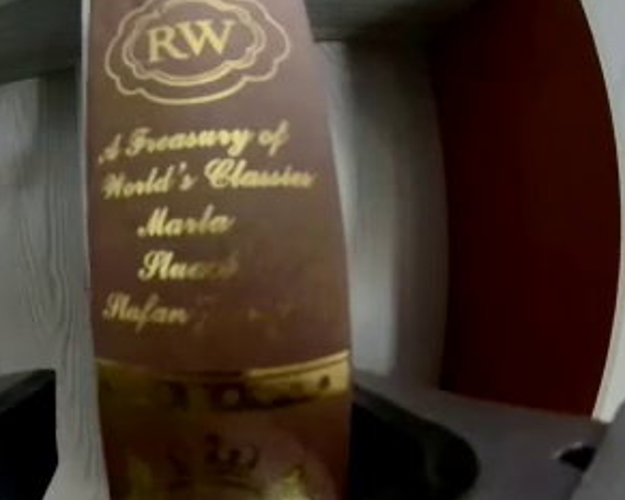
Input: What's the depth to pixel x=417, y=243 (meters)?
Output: 0.255 m
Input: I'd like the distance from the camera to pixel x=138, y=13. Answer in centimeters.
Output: 5.6 cm
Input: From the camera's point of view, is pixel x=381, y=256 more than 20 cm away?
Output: Yes
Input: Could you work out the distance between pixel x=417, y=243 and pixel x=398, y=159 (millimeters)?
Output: 62 mm
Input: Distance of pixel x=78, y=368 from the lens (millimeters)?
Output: 192 mm
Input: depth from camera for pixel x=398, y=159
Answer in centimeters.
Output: 24.2 cm
